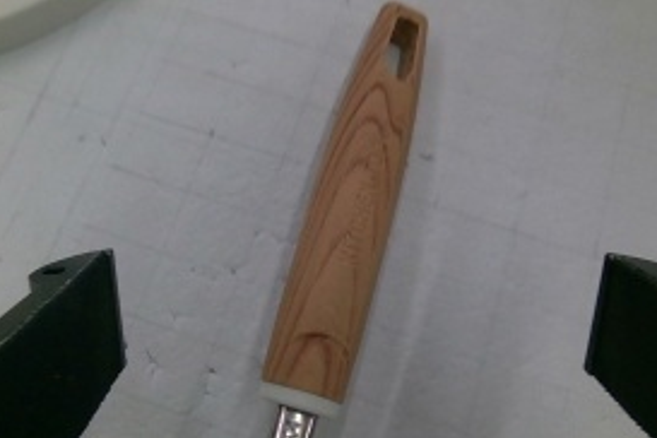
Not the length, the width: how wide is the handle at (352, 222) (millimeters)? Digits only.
21
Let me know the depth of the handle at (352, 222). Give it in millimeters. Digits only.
132
